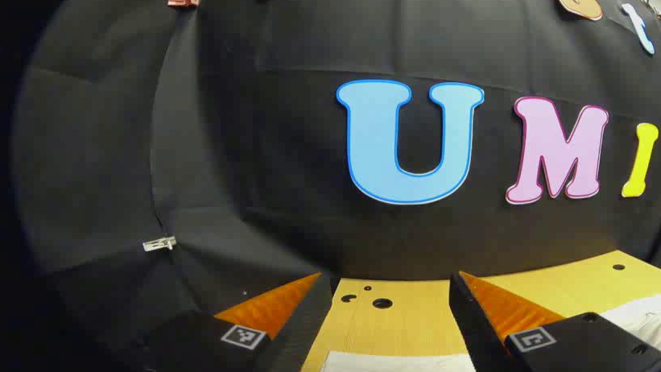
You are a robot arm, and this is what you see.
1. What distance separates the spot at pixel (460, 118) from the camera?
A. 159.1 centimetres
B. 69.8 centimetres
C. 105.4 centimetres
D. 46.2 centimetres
D. 46.2 centimetres
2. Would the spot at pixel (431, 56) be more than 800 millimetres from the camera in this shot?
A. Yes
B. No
B. No
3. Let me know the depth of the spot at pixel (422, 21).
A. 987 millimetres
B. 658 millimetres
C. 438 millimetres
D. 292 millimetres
C. 438 millimetres
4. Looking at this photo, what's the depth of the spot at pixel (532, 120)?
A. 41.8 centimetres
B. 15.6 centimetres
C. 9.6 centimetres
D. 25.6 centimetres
A. 41.8 centimetres
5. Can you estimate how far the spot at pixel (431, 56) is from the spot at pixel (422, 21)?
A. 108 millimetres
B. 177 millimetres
A. 108 millimetres
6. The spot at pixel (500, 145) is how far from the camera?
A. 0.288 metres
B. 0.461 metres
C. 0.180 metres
B. 0.461 metres
